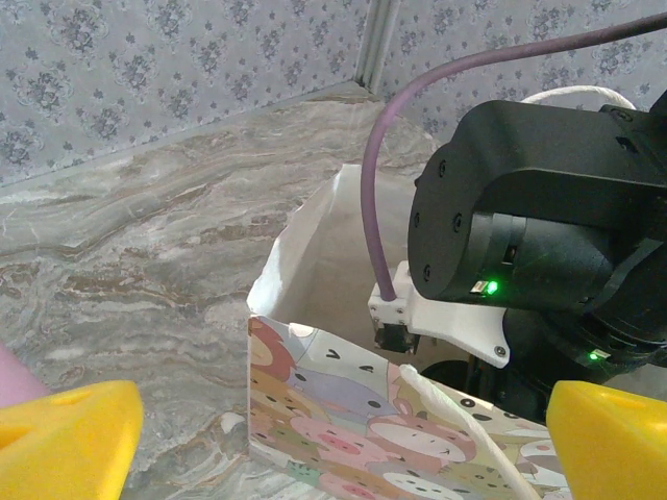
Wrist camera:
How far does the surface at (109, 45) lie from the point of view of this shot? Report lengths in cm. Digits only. 52.2
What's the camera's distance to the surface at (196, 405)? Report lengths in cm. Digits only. 39.5
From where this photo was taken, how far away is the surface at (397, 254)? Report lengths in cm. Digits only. 27.1
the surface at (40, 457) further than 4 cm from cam yes
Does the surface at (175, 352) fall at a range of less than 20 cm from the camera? no
